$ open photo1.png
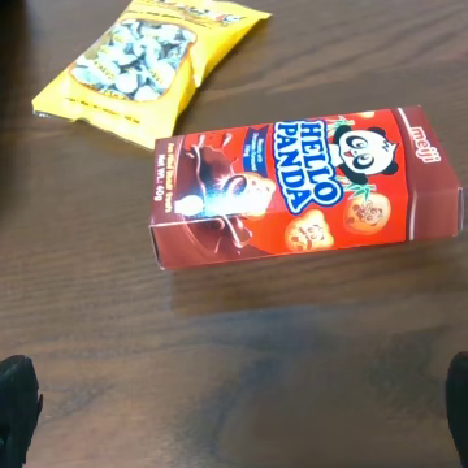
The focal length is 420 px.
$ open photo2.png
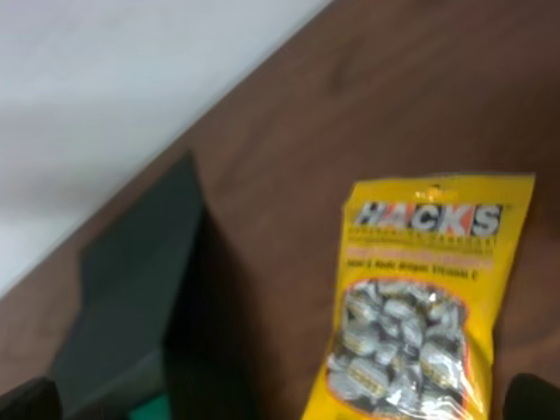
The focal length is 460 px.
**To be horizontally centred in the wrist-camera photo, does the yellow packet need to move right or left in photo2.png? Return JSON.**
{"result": "left"}

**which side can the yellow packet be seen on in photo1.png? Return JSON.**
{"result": "left"}

